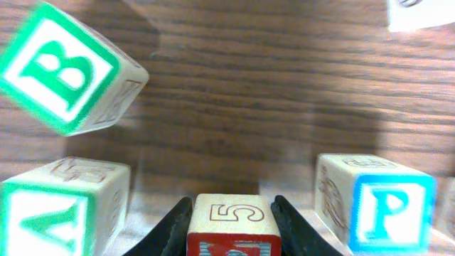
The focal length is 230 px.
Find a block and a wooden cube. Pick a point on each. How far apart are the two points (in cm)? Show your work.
Block: at (64, 199), depth ~ 7.4 cm
Wooden cube: at (232, 230), depth ~ 7.5 cm
Difference in the image plane ~ 5.6 cm
Depth difference = 7.5 - 7.4 = 0.1 cm
Straight-line distance = sqrt(difference in the image plane**2 + depth difference**2) = sqrt(5.6**2 + 0.1**2) = 5.6 cm
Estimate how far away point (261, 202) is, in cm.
9.1
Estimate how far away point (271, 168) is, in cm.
10.9
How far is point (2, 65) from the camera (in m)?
0.07
